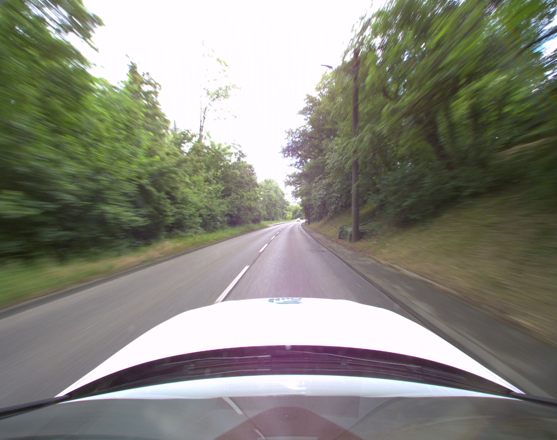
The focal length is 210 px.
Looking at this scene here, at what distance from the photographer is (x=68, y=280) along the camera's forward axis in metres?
4.75

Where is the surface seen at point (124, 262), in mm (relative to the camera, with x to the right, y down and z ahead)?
(-5018, 1385, 6646)

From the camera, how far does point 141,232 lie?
424 inches

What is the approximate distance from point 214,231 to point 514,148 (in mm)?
18689

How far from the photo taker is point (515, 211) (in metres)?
5.11

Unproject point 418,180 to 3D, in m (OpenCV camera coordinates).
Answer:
(5.58, -1.56, 8.58)

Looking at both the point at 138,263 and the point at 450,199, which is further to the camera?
the point at 450,199

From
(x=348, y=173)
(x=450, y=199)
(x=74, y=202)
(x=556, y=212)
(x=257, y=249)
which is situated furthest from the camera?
(x=348, y=173)

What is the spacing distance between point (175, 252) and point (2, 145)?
18.5 ft

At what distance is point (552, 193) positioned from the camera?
4898mm

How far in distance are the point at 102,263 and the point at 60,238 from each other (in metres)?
1.21

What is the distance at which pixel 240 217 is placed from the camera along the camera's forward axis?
2498 cm

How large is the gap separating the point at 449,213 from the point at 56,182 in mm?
11447

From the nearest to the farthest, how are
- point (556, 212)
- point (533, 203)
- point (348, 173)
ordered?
1. point (556, 212)
2. point (533, 203)
3. point (348, 173)

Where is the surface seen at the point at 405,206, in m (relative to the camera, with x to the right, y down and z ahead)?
(5.13, -0.51, 8.70)

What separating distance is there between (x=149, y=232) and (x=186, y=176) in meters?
3.33

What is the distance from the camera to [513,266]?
3.96 metres

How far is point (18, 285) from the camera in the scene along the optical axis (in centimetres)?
393

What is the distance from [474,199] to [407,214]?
2.22 m

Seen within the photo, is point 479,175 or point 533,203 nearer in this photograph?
point 533,203

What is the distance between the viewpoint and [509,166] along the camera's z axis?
742 centimetres

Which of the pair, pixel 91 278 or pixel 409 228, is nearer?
pixel 91 278

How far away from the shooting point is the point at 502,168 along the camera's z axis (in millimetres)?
6678
